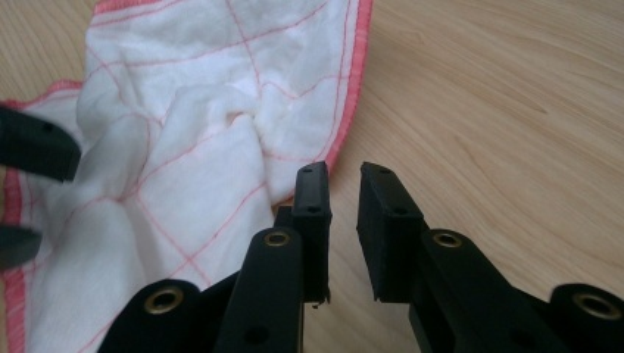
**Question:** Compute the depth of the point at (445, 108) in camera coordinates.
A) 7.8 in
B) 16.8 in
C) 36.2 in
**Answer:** A)

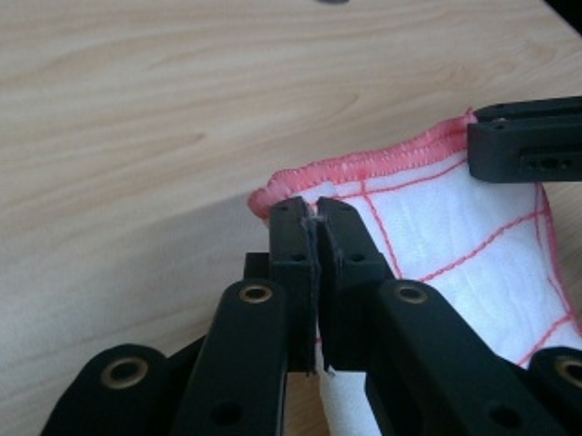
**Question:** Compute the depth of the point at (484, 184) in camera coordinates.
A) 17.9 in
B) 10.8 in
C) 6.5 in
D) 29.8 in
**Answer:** C)

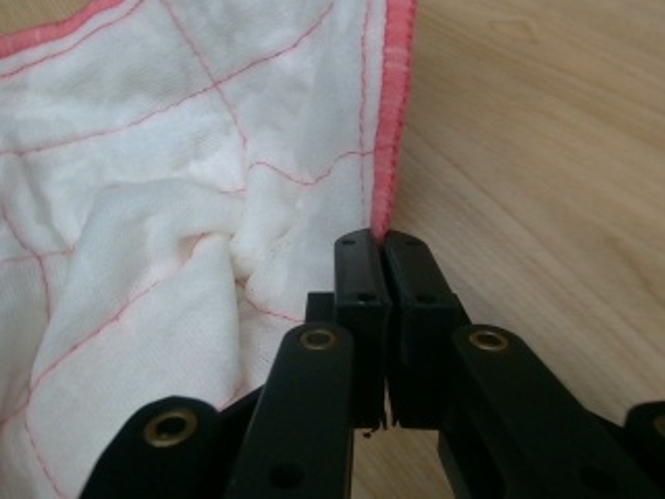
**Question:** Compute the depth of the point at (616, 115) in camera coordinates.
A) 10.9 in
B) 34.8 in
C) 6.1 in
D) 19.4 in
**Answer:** C)

